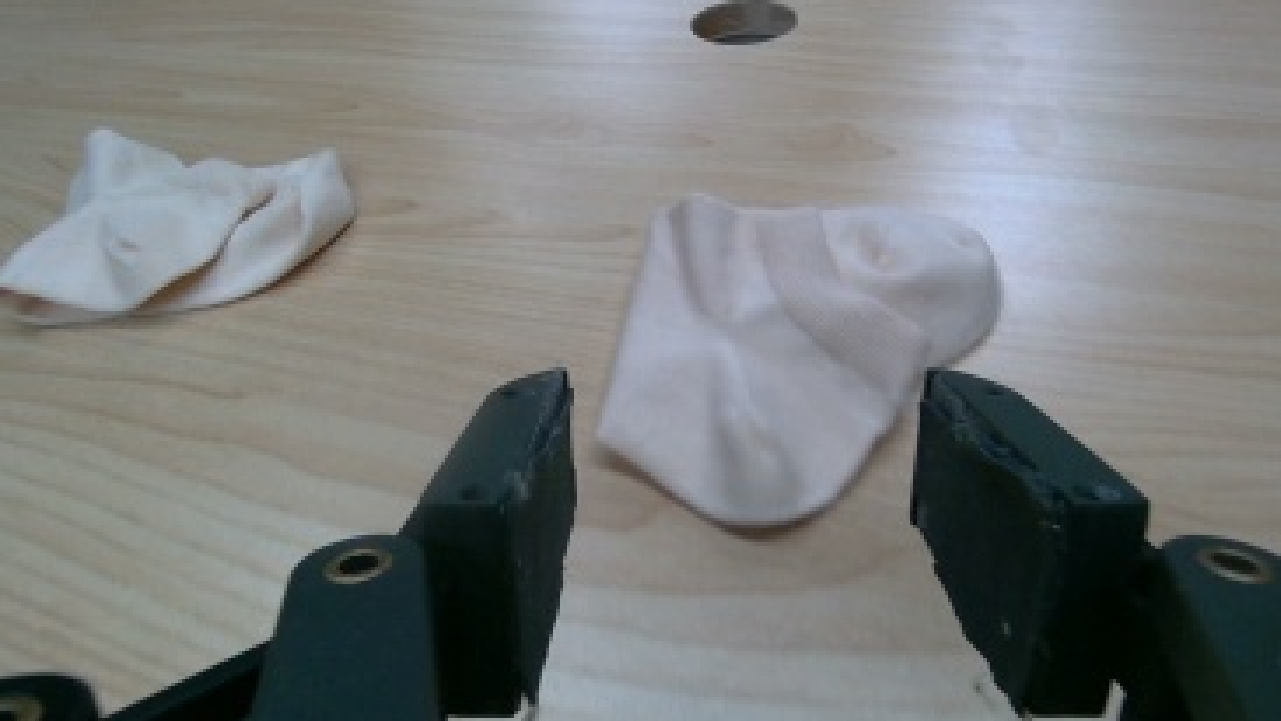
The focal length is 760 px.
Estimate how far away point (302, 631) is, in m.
0.060
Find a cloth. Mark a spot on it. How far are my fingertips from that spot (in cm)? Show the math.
Where the fingertips would meet: pixel (744, 432), depth ≈ 11.2 cm
Cloth: pixel (173, 239), depth ≈ 24.9 cm
Ahead = object depth - fingertip depth = 24.9 - 11.2 = 13.7 cm
Right of the fingertips ≈ -17.7 cm
Down from the fingertips ≈ -5.5 cm
Distance = √(ahead² + right² + down²) = √(13.7² + (-17.7)² + (-5.5)²) = 23.0 cm
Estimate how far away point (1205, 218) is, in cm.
23.4
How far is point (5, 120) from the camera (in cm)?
35.5
